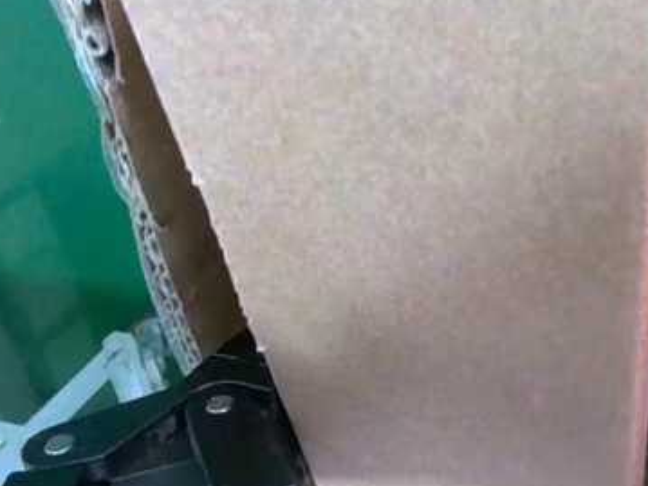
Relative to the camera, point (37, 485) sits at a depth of 0.11 m.
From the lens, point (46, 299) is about 2.21 m away.
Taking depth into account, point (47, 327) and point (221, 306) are 2.26 m apart.
